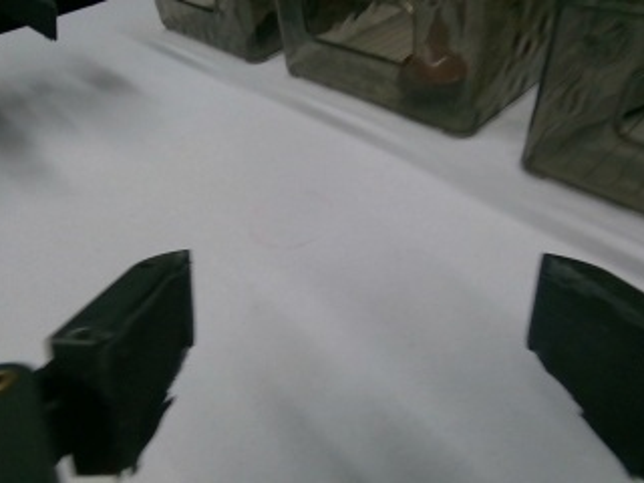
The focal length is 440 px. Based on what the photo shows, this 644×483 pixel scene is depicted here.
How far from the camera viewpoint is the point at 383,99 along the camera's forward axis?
0.257 m

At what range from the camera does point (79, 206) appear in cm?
23.4

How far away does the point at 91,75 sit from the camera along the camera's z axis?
36.0 cm

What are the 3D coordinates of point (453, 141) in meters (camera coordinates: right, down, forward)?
(0.070, -0.053, 0.232)

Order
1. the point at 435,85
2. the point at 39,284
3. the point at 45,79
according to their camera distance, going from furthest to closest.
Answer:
the point at 45,79
the point at 435,85
the point at 39,284

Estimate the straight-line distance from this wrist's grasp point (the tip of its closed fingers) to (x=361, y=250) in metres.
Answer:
0.074

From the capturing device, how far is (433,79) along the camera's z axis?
22.2 cm

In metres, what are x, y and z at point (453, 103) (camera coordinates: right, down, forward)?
(0.067, -0.070, 0.222)

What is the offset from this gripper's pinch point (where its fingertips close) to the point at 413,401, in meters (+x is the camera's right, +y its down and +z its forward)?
(0.021, 0.044, 0.025)

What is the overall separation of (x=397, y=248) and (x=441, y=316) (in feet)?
0.122

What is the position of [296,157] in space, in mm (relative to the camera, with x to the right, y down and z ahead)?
(-14, -46, 239)

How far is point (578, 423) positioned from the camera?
5.00 inches

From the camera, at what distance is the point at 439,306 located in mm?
161

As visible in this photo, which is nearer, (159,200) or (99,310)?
(99,310)

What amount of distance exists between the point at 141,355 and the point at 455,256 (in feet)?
0.447

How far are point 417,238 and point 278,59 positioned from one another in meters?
0.215

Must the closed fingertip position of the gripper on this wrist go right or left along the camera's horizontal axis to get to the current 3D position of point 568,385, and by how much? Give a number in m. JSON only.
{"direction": "right", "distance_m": 0.039}

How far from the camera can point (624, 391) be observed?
70mm

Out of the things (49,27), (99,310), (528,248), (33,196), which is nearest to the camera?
(99,310)

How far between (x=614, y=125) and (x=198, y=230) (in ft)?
0.589

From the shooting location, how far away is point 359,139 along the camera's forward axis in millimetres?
244

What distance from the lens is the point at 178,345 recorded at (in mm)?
82

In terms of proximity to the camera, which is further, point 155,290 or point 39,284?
point 39,284

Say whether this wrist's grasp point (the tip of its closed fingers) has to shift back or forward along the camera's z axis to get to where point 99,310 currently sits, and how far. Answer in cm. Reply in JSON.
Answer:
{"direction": "back", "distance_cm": 4.5}

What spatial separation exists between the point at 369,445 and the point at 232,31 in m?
0.307

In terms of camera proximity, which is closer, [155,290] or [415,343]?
[155,290]

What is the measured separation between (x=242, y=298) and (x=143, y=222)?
3.07 inches
